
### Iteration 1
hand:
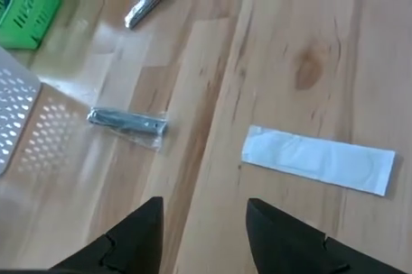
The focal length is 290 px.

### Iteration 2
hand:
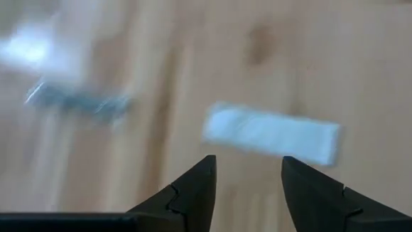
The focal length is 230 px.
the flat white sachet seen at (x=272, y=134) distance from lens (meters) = 0.167
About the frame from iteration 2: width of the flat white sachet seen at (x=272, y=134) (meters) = 0.030
